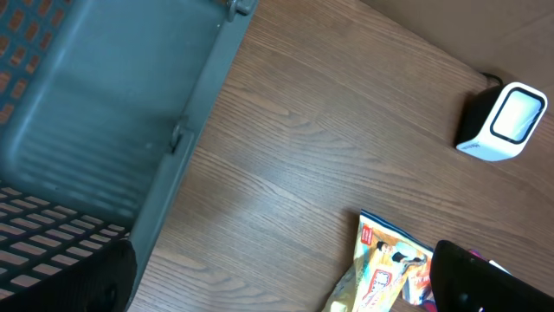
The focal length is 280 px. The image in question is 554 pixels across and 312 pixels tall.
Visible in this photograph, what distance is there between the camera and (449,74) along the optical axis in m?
0.542

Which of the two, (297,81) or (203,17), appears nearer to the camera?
(203,17)

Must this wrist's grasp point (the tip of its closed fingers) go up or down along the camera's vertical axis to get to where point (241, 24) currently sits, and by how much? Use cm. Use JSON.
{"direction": "up", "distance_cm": 12.6}

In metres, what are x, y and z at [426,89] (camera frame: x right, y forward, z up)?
(0.281, 0.531, 0.128)

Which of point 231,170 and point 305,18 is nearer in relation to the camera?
point 231,170

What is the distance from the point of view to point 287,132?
1.572 feet

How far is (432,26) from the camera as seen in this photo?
51.8 cm

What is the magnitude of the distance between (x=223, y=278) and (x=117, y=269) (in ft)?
1.296

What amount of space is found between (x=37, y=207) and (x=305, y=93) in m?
0.415

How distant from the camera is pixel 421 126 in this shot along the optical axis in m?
0.524

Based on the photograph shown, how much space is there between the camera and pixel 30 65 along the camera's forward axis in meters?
0.366

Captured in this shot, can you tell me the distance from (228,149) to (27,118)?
0.276 m

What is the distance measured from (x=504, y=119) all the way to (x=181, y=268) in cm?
58.2

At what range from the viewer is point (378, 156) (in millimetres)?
504

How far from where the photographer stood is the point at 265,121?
0.474 metres

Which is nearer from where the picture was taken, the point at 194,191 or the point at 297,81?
the point at 194,191

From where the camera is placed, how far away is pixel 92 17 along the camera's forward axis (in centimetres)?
40.5

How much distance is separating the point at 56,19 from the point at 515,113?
714 mm

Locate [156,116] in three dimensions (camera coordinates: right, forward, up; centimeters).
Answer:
(-18.0, 41.2, 6.0)

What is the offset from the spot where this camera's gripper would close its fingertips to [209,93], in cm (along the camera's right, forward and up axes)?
(-4.5, 9.2, 7.6)

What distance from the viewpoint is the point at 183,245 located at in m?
0.439

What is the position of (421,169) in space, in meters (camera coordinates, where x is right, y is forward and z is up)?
(0.263, 0.517, -0.023)

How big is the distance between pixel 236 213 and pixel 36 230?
0.813 feet

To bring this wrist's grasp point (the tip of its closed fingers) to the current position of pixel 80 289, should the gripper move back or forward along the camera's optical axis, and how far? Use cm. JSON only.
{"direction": "back", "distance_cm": 2.5}

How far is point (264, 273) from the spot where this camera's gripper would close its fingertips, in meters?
0.393
